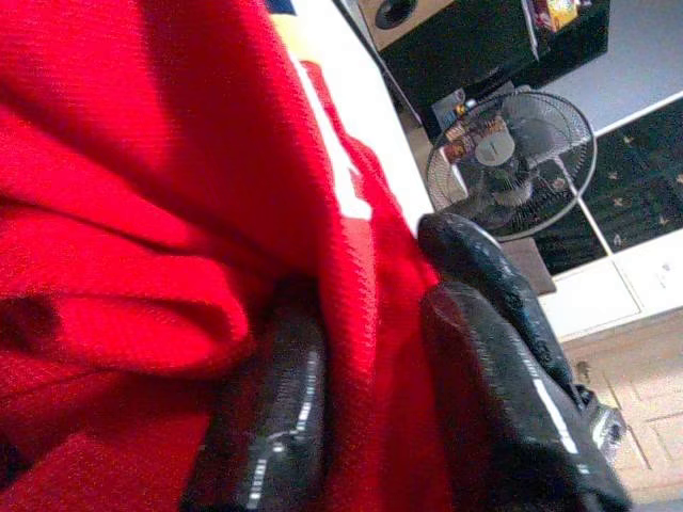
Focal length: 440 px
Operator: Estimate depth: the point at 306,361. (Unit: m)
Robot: around 0.067 metres
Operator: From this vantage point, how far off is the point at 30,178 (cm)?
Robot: around 6.8 centimetres
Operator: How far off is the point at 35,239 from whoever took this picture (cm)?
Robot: around 6.9 centimetres
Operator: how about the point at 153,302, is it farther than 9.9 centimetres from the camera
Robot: no
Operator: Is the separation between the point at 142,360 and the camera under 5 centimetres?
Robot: no
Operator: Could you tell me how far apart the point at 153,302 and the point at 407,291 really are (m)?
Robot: around 0.073 metres
